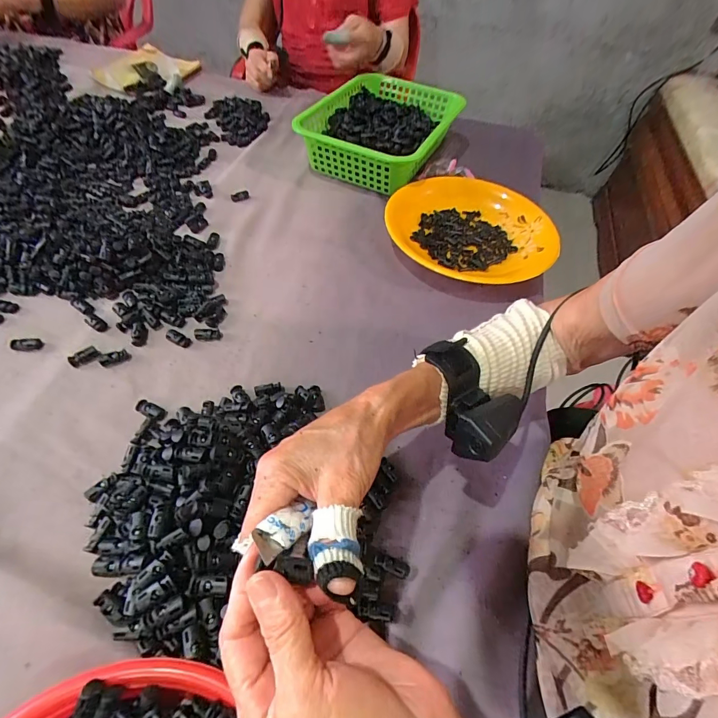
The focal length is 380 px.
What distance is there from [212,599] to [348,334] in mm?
296

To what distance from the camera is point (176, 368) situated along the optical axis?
416 mm

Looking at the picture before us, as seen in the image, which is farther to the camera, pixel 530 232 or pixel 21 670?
pixel 530 232

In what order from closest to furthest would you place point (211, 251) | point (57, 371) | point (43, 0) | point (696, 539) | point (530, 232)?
point (696, 539)
point (57, 371)
point (211, 251)
point (530, 232)
point (43, 0)

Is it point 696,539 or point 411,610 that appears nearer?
point 696,539

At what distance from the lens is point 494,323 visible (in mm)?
342

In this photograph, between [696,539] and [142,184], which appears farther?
[142,184]

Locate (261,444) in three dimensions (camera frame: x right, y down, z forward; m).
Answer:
(-0.088, 0.078, 0.345)

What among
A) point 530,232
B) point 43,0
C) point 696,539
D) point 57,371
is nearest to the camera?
point 696,539

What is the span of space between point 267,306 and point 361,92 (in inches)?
20.43

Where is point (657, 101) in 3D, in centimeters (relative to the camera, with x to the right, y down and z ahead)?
(97.9, -84.2, 125.0)

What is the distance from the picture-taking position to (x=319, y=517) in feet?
0.666

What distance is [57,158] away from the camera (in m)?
0.621

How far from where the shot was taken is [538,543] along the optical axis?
30.4 centimetres

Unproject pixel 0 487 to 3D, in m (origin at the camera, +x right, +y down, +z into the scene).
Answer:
(-0.312, 0.112, 0.332)

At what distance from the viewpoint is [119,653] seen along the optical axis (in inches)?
10.23

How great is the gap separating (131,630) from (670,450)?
0.359 m

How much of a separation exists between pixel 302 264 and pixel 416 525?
36.5 cm

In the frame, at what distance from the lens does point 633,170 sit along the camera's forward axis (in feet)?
4.354

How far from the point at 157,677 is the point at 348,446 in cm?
20.1

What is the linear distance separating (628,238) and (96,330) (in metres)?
1.654

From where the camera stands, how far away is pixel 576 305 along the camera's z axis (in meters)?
0.306

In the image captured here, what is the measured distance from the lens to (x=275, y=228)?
569 mm
